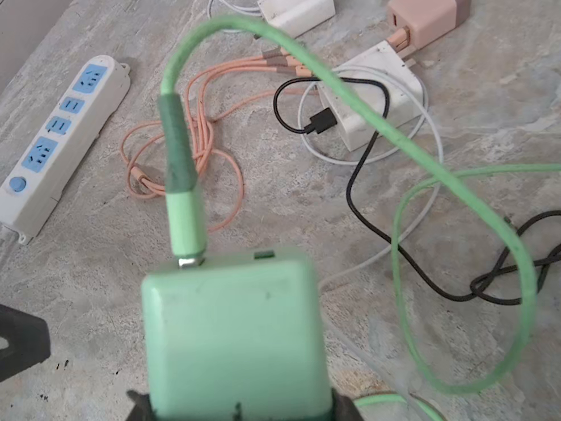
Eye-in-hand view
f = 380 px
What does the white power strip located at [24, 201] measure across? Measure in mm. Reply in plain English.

The white power strip located at [24, 201] is approximately 55 millimetres in width.

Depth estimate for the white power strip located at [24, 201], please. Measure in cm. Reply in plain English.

Looking through the camera, the white power strip located at [24, 201] is about 35.8 centimetres away.

